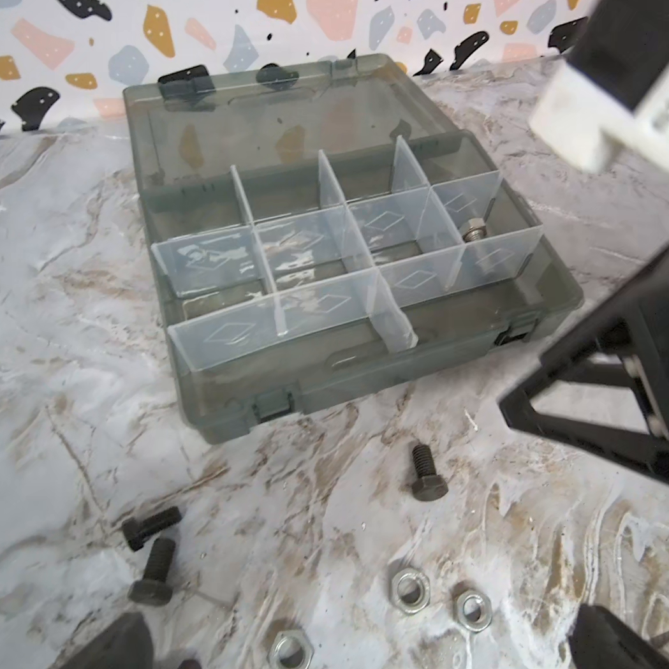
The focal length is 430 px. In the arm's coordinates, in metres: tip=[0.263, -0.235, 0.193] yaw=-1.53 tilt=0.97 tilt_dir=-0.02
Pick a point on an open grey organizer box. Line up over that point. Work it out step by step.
Open grey organizer box: at (355, 381)
Going straight down, the gripper lands at: (335, 635)
Offset right in the image ≈ 0.008 m
Offset up in the image ≈ 0.142 m
Image right, in the arm's axes = (cos(yaw), sin(yaw)) = (cos(-1.53), sin(-1.53)) = (0.041, -0.999)
Image up, in the arm's axes = (-sin(yaw), cos(yaw)) = (0.999, 0.041)
Move = offset right × image right + offset up × image up = 0.008 × (0.041, -0.999) + 0.142 × (0.999, 0.041) = (0.142, -0.002) m
Goal = tip + move = (0.263, -0.235) + (0.142, -0.002) = (0.405, -0.237) m
Distance to move = √(0.142² + (-0.002)²) = 0.142 m
Lined up to begin with (within 0.02 m)? 0.142 ≥ 0.02, so no
